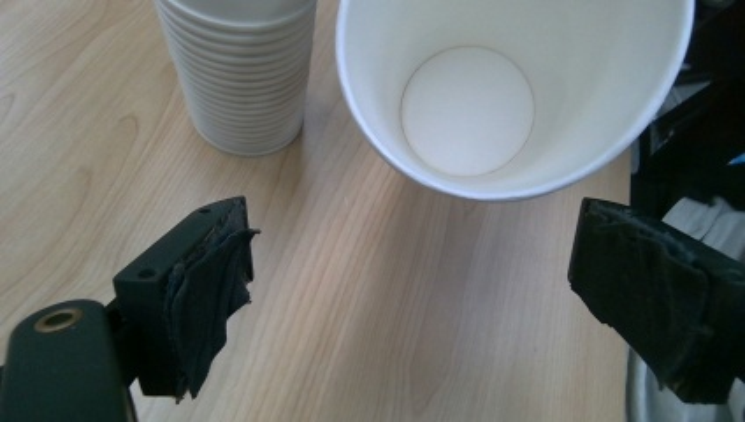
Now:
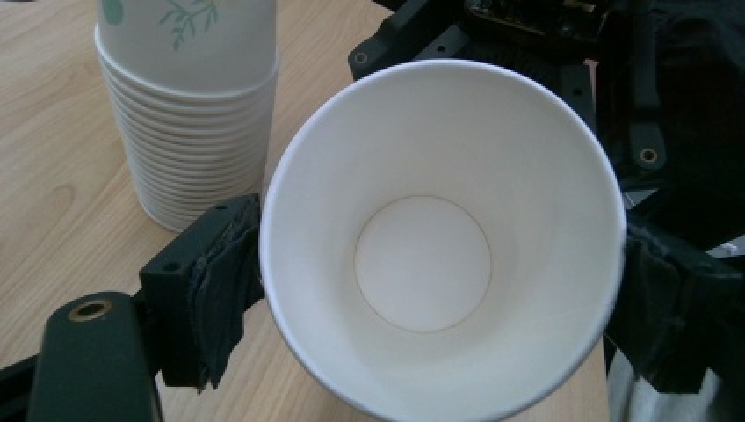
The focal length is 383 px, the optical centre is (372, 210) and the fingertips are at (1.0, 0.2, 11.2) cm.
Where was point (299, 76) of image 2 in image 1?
out of view
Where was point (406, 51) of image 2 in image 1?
out of view
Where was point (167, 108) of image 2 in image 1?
[217, 37]
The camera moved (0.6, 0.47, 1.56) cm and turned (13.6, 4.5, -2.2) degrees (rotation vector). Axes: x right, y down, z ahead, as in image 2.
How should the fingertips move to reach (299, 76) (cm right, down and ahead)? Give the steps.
In image 1: out of view, so can't triangulate
Estimated depth ≈ 33.4 cm
Right of the camera = (x − centre x) × depth ÷ focal length = (299 − 372) × 33.4 ÷ 383 = -6.4 cm
Down from the camera = (y − centre y) × depth ÷ focal length = (76 − 210) × 33.4 ÷ 383 = -11.7 cm
From the fingertips = (right, down, depth) − fingertips = (-6.4, -11.7, 33.4) − (1.0, 0.2, 11.2) = (-7.4, -11.9, 22.2) cm
Between the fingers? no
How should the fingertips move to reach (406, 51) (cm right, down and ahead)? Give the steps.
In image 1: out of view, so can't triangulate
Estimated depth ≈ 15.1 cm
Right of the camera = (x − centre x) × depth ÷ focal length = (406 − 372) × 15.1 ÷ 383 = 1.3 cm
Down from the camera = (y − centre y) × depth ÷ focal length = (51 − 210) × 15.1 ÷ 383 = -6.3 cm
From the fingertips = (right, down, depth) − fingertips = (1.3, -6.3, 15.1) − (1.0, 0.2, 11.2) = (0.3, -6.5, 3.9) cm
Between the fingers? no
